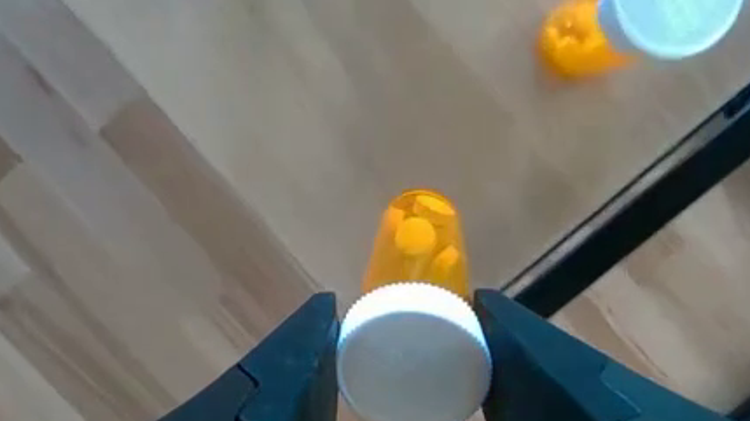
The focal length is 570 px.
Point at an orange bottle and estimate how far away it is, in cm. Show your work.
Pixel: (418, 254)
Endpoints: (374, 240), (463, 246)
Size in the image = sqrt((463 - 374)**2 + (246 - 240)**2) = 89 px
True size ~ 2.1 cm
Distance from the camera = focal length * true size / size in the image = 570 * 2.1 / 89 = 13.4 cm
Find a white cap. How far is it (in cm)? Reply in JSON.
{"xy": [413, 355], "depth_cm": 8.9}
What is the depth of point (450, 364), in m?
0.09
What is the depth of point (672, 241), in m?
0.33
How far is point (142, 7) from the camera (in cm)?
17.5
